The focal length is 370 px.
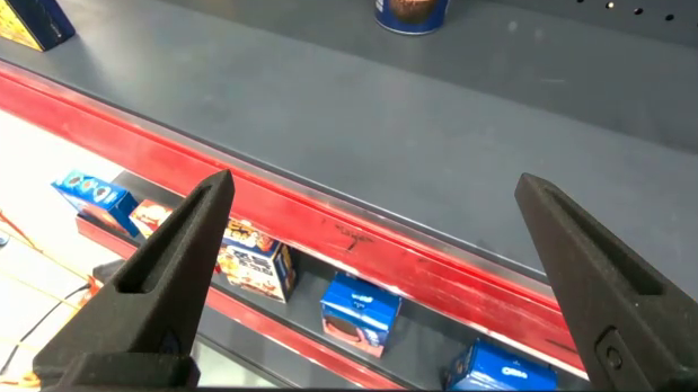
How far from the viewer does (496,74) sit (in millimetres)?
334

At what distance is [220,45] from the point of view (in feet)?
1.125

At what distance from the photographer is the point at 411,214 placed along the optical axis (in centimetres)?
24.6

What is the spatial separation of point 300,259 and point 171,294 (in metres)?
0.546

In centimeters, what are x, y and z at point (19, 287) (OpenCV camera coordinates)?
(-111.2, 31.0, 122.3)

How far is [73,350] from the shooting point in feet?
0.207

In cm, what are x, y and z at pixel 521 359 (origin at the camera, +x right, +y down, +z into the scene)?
(19.2, 18.4, 40.6)

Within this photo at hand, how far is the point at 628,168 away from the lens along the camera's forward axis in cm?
27.9

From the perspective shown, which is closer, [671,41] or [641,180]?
[641,180]

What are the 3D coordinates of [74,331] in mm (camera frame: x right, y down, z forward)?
(-50, 25, 66)

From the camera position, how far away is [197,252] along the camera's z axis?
0.093 metres

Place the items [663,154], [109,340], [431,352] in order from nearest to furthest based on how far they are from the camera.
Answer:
[109,340], [663,154], [431,352]

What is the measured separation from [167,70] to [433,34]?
0.255 m

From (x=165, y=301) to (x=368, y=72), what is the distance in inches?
11.42

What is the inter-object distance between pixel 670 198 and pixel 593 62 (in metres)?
0.161

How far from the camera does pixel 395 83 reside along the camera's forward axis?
32.1 centimetres

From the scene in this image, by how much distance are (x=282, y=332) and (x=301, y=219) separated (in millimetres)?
369

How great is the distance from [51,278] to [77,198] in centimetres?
86.5

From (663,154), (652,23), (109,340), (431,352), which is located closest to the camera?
(109,340)

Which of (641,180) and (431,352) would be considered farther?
(431,352)

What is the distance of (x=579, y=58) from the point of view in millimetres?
357

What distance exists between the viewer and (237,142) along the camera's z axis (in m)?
0.275

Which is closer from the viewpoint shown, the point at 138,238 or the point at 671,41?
the point at 671,41
